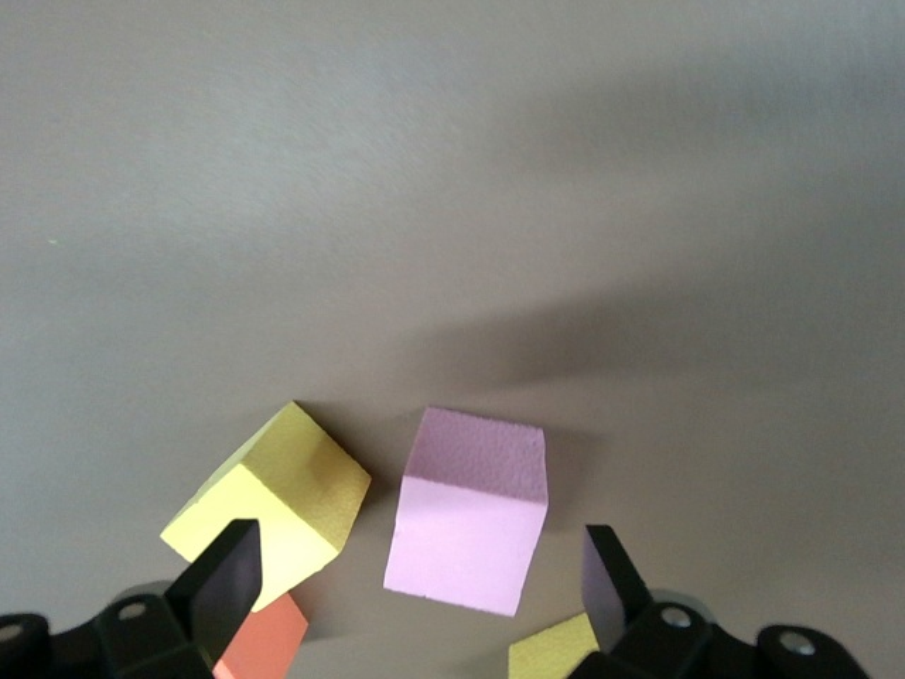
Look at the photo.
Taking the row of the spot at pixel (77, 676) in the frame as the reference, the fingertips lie above it.
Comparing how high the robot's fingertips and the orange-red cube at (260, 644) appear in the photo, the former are higher.
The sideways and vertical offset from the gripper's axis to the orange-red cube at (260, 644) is 9.6 centimeters left and 11.1 centimeters down.
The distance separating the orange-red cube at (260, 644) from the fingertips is 19.1 centimeters.
